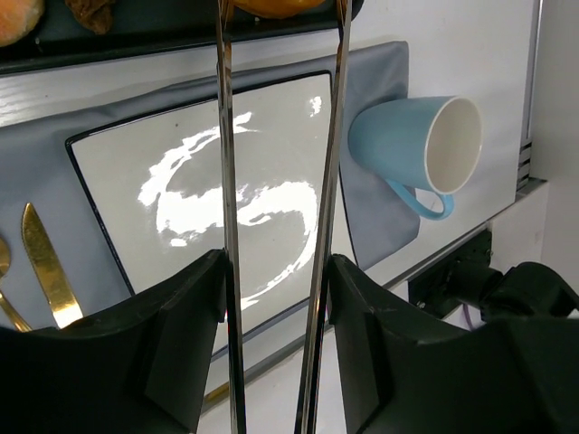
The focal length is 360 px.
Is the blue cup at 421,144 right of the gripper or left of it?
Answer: Right
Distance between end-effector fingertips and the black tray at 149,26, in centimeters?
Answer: 19.7 centimeters
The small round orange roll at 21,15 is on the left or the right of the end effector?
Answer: Left
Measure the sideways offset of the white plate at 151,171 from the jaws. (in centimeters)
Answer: Left 9.4 centimeters
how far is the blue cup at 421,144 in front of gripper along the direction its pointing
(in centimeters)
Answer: 14.5 centimeters
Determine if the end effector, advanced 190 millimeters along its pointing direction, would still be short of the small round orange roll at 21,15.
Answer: No
